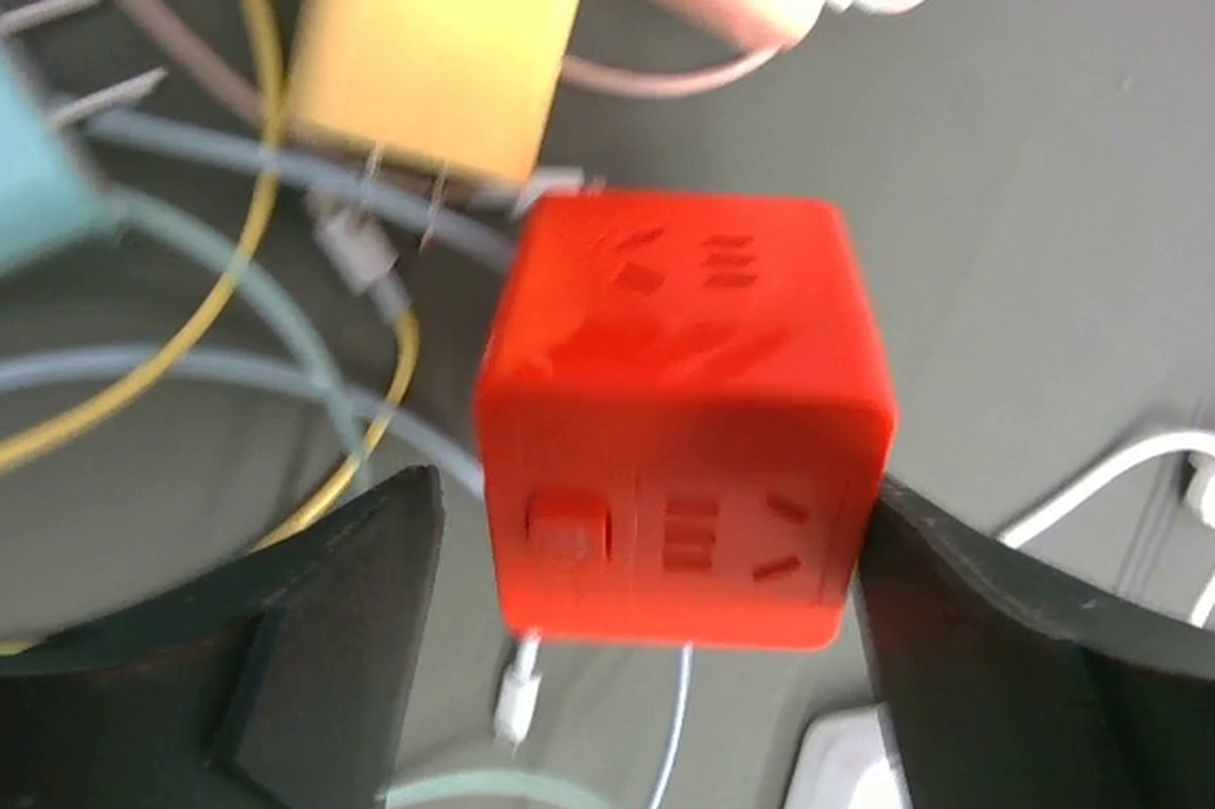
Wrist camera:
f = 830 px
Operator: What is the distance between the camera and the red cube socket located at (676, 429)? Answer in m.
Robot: 0.111 m
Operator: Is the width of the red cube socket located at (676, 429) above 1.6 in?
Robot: yes
